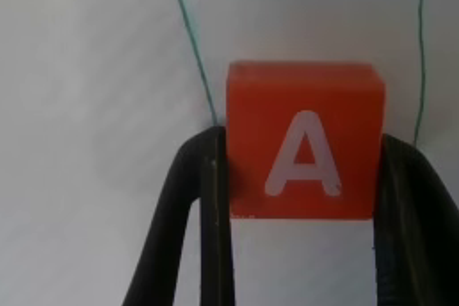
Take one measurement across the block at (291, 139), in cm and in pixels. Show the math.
Physical size ≈ 2.9 cm
Endpoints: (226, 139), (379, 139)
Size in pixels = 379 - 226 = 153 px
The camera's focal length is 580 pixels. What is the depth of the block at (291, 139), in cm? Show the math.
Depth = focal length · physical size / size in pixels = 580 · 2.9 / 153 = 11.0 cm
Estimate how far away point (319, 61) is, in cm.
11.8
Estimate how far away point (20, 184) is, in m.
0.133
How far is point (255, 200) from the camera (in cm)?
11.4
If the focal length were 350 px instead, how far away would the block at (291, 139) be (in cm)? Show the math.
Depth = focal length · physical size / size in pixels = 350 · 2.9 / 153 = 6.6 cm
